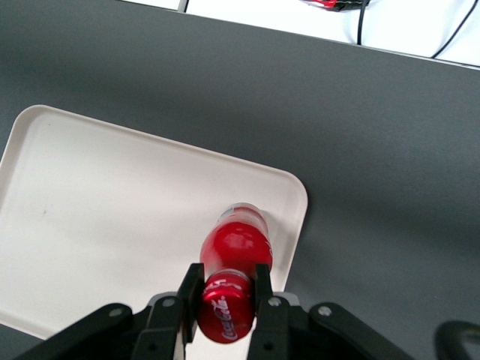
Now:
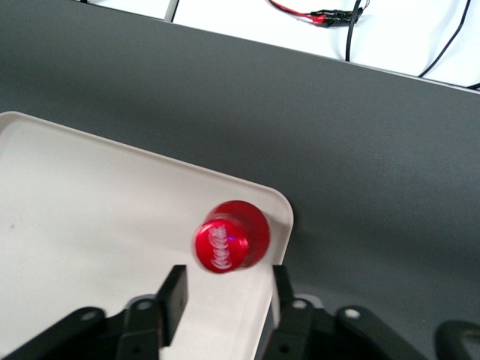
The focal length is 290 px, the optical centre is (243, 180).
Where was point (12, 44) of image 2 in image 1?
[36, 41]
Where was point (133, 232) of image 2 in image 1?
[155, 215]
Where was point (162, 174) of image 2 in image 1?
[180, 160]
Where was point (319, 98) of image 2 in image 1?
[331, 83]
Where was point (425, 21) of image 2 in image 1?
[439, 0]
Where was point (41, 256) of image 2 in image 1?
[71, 240]
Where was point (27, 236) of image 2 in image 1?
[58, 221]
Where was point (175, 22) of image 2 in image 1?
[188, 12]
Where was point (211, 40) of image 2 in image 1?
[223, 29]
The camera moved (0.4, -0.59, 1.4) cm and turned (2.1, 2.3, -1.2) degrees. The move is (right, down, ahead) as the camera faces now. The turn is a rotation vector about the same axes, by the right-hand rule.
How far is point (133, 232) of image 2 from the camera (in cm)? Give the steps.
Same point in image 1: (155, 215)
Lens distortion: small
With the camera's turn undone = (155, 215) rotated by (-2.1, -2.3, 1.2) degrees = (141, 224)
Disparity in x = 141 - 133 = 8 px, too small to triangulate
Estimated depth ≈ 32.9 cm
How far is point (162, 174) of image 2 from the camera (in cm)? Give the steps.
Same point in image 1: (180, 160)
Lens distortion: small
With the camera's turn undone = (180, 160) rotated by (-2.1, -2.3, 1.2) degrees = (168, 169)
Disparity in x = 168 - 162 = 6 px, too small to triangulate
Estimated depth ≈ 33.6 cm
